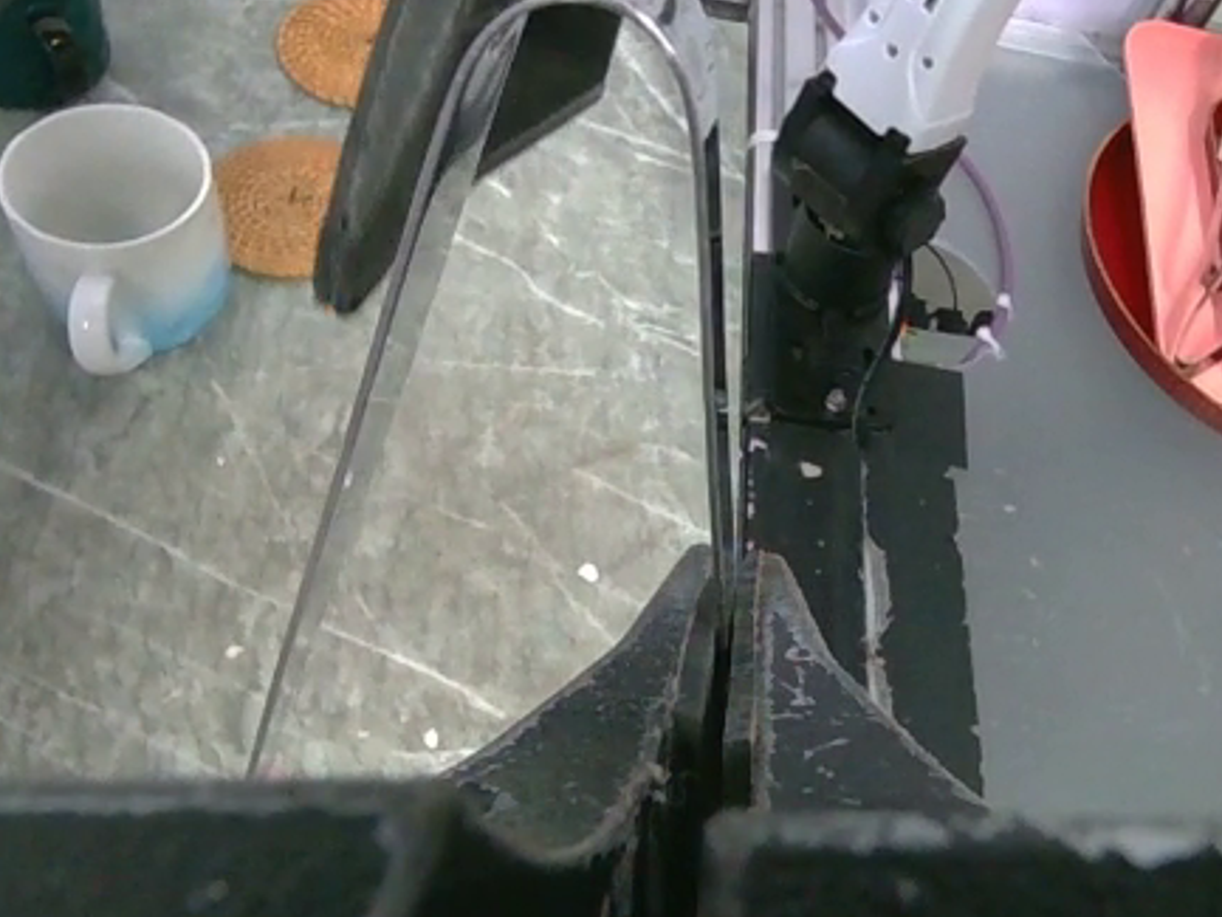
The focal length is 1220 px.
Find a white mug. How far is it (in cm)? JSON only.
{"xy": [108, 196], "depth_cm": 57.8}
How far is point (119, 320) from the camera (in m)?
0.548
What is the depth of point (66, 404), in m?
0.575
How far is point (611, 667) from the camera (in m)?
0.103
